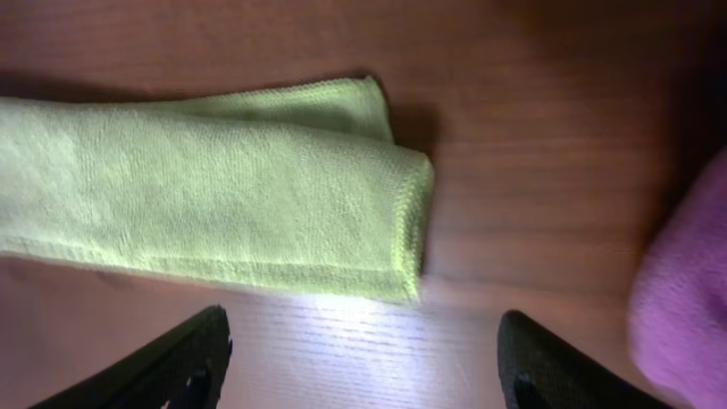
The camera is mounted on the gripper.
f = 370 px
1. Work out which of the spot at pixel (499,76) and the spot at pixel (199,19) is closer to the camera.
The spot at pixel (499,76).
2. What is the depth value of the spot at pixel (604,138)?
14.6 centimeters.
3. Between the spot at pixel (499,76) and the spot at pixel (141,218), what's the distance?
18.0 centimeters.
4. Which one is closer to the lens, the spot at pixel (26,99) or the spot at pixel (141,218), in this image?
The spot at pixel (141,218).
